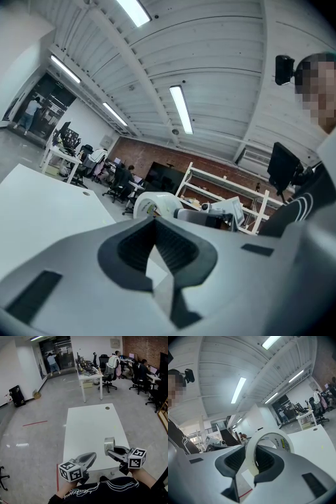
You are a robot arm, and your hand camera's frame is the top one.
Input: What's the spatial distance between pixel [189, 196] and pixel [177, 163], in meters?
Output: Somewhere around 1.101 m.
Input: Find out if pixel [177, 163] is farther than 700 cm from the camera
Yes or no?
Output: no
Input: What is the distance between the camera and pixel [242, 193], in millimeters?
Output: Close to 2180 mm.
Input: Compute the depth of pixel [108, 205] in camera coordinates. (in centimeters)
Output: 198.4 cm from the camera.
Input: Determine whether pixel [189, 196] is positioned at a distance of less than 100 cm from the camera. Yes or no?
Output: no
